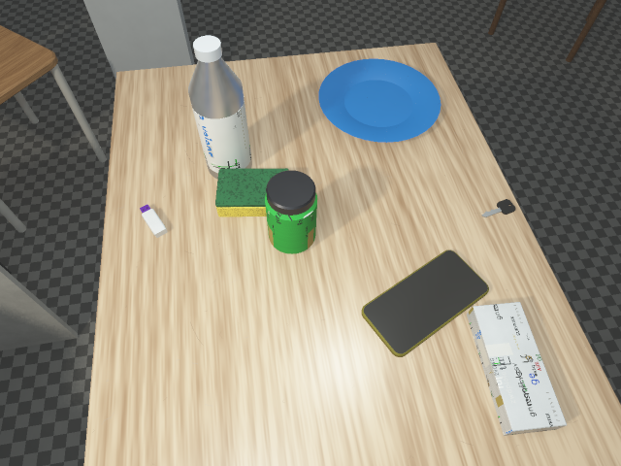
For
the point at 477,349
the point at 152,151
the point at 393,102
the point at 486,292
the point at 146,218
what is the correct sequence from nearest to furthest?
the point at 477,349 < the point at 486,292 < the point at 146,218 < the point at 152,151 < the point at 393,102

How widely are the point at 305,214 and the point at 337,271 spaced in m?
0.098

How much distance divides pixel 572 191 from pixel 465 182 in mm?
1320

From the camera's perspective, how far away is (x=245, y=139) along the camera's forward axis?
2.007 feet

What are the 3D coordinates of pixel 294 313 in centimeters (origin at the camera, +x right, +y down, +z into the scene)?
(-1.9, 9.5, 54.9)

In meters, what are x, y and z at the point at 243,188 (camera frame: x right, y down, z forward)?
(-0.089, -0.059, 0.612)

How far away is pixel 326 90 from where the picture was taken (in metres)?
0.744

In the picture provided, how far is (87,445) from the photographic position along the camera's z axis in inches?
18.42

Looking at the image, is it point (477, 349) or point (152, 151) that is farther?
point (152, 151)

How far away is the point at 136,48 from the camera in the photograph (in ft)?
5.509

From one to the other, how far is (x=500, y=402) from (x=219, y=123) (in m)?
0.445

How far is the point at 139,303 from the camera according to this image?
1.813 feet

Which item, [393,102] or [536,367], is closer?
[536,367]

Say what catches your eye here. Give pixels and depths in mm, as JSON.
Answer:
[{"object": "bottle", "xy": [218, 109], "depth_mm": 544}, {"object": "plate", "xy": [379, 100], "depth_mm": 747}]

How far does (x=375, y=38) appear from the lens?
2.224m

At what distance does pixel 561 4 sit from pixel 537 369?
2.573 meters

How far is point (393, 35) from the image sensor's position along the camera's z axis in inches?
88.16

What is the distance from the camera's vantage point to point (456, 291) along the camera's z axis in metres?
0.560
